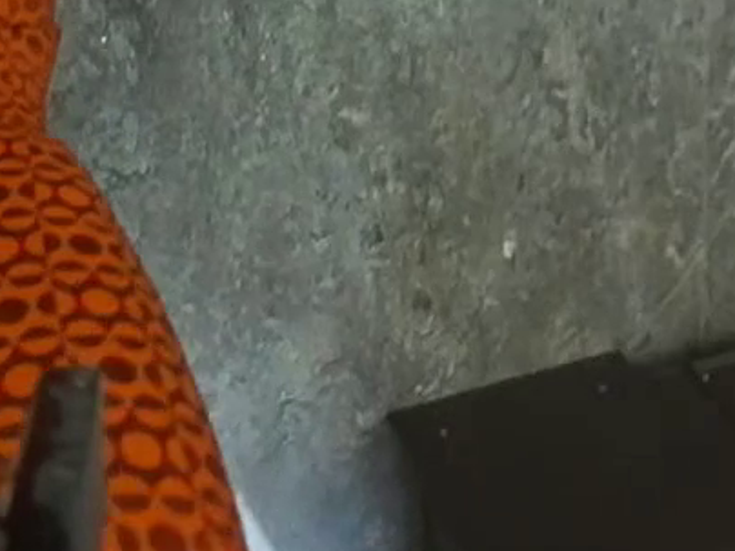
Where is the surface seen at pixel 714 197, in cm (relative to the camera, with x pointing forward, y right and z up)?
(157.3, 38.7, 9.0)

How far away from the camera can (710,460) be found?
1.533 m

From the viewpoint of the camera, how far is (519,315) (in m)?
1.583

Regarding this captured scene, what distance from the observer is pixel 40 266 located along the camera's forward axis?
16.52 inches

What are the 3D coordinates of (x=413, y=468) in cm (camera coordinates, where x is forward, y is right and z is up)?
(153.8, 4.9, -21.8)

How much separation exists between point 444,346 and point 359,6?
457 millimetres

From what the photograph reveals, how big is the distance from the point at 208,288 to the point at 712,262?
2.006 feet

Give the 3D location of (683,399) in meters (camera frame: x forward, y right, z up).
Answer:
(1.628, 0.364, -0.144)

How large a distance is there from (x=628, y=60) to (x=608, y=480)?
0.457 metres

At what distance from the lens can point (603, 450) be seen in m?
1.555

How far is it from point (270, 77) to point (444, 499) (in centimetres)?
52.3

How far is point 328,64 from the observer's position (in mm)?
1311

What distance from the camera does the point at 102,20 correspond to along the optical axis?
1209 millimetres

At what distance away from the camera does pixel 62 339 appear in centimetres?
38.8

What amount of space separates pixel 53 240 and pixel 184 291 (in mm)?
982

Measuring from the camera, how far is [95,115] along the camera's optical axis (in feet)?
4.124

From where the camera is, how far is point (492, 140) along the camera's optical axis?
56.20 inches
